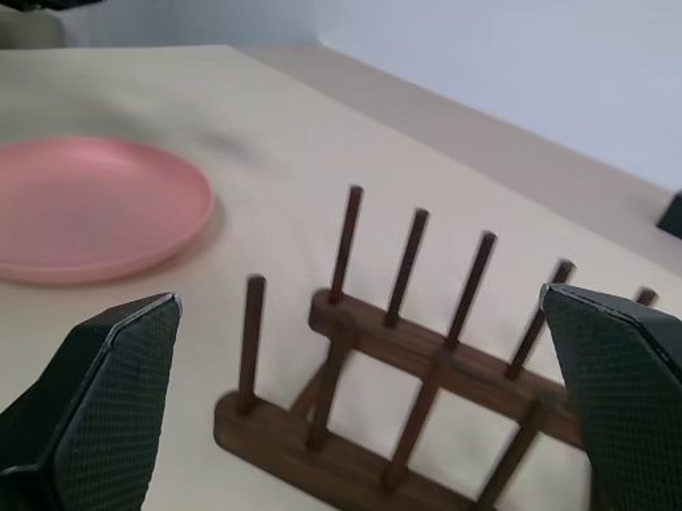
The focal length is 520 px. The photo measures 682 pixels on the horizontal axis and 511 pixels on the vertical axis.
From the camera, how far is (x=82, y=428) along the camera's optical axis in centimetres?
6.1

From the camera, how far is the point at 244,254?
14.55 inches

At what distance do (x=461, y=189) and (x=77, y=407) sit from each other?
1.681 feet

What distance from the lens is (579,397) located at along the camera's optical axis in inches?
3.60

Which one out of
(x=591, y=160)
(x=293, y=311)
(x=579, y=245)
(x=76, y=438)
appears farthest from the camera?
(x=591, y=160)

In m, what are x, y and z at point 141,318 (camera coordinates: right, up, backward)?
(-0.032, -0.010, -0.083)

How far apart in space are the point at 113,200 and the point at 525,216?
14.67 inches

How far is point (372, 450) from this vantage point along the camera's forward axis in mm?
243

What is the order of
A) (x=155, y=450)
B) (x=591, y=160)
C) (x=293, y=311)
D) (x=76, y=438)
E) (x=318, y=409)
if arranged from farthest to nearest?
1. (x=591, y=160)
2. (x=293, y=311)
3. (x=318, y=409)
4. (x=155, y=450)
5. (x=76, y=438)

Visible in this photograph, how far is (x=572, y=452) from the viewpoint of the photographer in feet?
0.893

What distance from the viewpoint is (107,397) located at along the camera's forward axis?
6.8 cm

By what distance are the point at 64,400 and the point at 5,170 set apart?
408 millimetres

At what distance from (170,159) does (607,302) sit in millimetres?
394

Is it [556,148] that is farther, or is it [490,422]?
[556,148]

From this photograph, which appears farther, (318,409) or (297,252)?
(297,252)

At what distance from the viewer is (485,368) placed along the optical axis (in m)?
0.298

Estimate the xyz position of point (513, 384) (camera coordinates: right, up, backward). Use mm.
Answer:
(95, -72, -292)

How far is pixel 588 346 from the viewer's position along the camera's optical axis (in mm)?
88

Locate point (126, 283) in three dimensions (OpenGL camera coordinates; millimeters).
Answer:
(-133, -18, -317)

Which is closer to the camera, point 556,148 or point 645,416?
point 645,416

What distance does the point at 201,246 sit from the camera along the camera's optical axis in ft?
1.209

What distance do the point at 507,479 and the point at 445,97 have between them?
0.712 metres

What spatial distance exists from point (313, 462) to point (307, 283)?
14.3 cm
